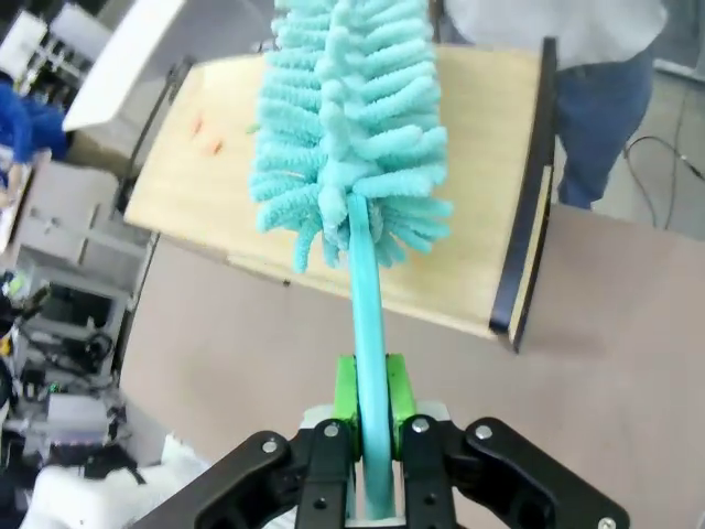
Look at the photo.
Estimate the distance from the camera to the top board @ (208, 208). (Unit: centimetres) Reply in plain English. 33.6cm or so.
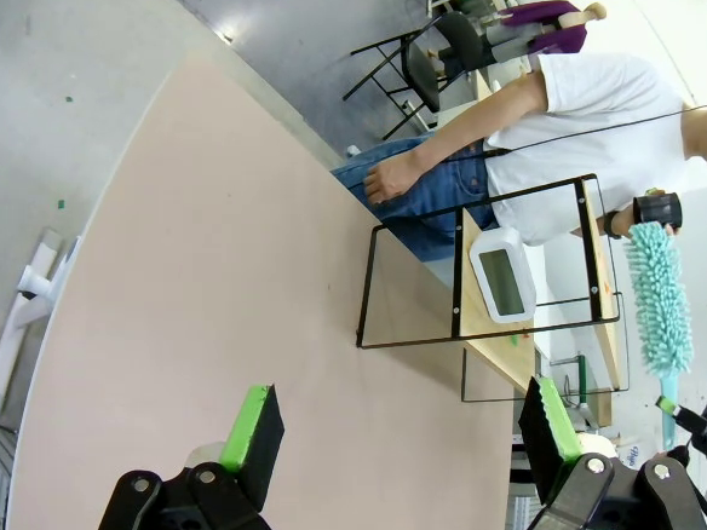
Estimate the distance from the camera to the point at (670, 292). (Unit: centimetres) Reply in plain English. 62.6cm or so.
